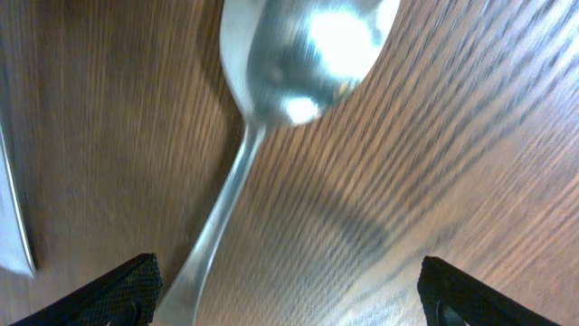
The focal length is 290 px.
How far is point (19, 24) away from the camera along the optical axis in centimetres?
9.6

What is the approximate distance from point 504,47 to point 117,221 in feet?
0.498

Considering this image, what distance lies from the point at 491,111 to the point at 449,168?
0.068 ft

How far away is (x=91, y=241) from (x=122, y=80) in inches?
3.18

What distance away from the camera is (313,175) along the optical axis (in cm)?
10.3

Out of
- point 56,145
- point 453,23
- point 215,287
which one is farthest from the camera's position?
point 215,287

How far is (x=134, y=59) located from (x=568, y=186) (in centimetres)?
14.5

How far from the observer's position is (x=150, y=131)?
10.5cm

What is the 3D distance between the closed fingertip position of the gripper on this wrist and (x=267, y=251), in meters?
0.028

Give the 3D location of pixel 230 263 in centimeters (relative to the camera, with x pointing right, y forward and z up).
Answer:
(-2.5, 12.7, -4.4)

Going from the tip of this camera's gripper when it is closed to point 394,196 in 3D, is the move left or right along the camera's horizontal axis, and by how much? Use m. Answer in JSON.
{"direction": "right", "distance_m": 0.038}

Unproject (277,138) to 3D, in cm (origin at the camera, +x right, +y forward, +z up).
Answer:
(-0.3, 10.0, 0.8)

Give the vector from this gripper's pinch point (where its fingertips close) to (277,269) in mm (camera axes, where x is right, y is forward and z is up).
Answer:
(-4, 30, -11)

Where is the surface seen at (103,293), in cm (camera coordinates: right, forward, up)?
(-4.3, 6.8, -3.1)

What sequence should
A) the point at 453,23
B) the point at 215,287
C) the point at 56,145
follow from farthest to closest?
the point at 215,287 > the point at 56,145 > the point at 453,23

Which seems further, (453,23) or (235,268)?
(235,268)

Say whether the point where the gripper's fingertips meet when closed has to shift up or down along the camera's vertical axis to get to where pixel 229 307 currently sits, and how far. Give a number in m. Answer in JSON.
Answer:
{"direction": "down", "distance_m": 0.034}

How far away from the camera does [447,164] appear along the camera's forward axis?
9.5 centimetres

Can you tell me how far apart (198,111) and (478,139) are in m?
0.090

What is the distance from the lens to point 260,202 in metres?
0.111

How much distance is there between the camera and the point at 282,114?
9.3cm

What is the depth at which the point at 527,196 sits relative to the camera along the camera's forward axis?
0.095m

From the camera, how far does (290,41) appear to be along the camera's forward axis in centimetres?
8.3

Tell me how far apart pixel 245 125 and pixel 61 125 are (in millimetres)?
72

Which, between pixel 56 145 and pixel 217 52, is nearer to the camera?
pixel 217 52

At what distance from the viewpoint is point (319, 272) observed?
12.2cm

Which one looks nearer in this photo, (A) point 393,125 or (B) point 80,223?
(A) point 393,125
